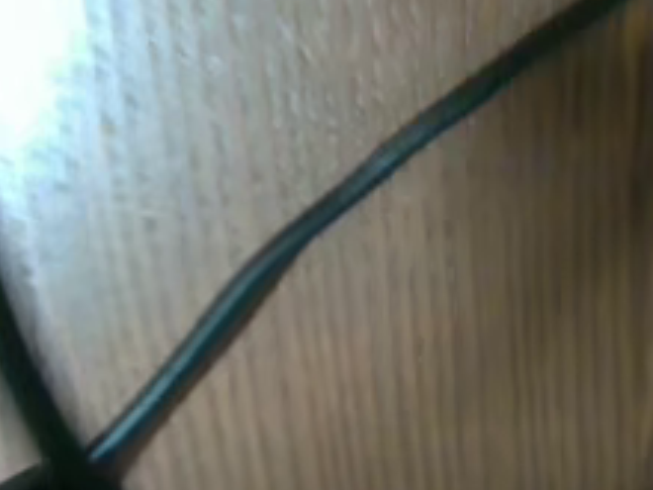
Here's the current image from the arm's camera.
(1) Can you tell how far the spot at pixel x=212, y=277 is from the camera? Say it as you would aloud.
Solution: Eighteen centimetres.
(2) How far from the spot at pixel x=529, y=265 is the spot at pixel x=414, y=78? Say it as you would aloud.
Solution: Four centimetres.
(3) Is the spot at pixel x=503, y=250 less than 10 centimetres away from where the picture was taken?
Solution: No.
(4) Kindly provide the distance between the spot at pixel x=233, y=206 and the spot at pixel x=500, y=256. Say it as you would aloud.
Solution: Five centimetres.
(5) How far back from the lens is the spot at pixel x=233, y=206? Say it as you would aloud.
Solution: Eighteen centimetres.
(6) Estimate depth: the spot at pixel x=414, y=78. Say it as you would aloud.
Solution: Seventeen centimetres.
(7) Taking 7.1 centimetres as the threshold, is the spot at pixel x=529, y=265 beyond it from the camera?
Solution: Yes.
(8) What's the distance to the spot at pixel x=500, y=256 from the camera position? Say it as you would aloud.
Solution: Eighteen centimetres.
